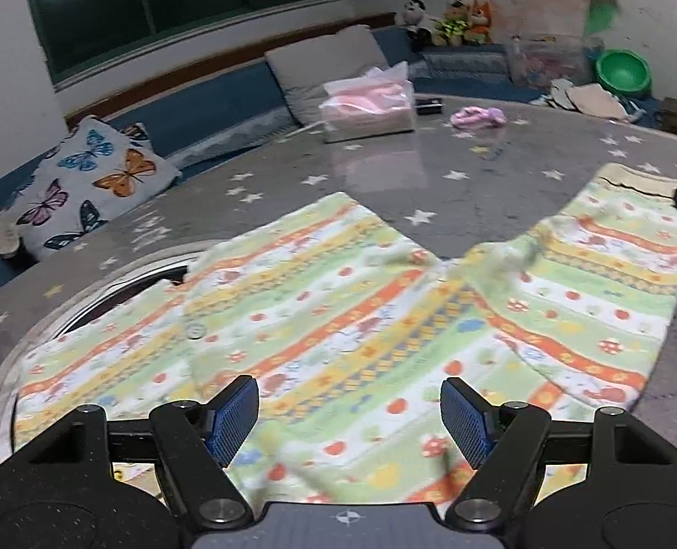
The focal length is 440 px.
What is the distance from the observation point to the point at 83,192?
1.347 metres

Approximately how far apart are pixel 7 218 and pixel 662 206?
1797 mm

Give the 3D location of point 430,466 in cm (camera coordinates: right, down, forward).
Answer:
(3.7, 7.8, 16.3)

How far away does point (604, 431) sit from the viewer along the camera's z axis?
7.4 centimetres

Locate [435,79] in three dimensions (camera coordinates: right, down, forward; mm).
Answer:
(533, -1083, 2219)

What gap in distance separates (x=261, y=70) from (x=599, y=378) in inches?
80.93

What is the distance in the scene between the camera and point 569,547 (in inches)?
1.80

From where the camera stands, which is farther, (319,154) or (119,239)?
(319,154)

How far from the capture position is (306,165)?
0.533 meters

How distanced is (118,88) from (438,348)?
2.478 m

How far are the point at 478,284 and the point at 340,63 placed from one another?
1999mm

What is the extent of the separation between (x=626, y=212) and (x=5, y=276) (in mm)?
1542

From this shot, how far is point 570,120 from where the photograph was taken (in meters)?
0.497

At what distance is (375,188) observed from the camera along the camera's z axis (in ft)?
1.418

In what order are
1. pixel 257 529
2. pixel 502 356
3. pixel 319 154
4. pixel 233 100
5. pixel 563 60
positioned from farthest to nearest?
pixel 233 100 → pixel 563 60 → pixel 319 154 → pixel 502 356 → pixel 257 529

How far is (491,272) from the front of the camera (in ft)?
0.825

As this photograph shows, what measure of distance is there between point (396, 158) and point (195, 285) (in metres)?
0.275

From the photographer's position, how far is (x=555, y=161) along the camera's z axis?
0.400 m

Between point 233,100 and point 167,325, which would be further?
point 233,100

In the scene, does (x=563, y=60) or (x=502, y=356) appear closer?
(x=502, y=356)

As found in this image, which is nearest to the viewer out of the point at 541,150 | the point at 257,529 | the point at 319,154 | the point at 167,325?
the point at 257,529

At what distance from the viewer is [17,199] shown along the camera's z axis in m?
1.304

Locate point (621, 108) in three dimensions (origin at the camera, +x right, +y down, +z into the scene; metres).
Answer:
(1.024, -0.609, 1.266)
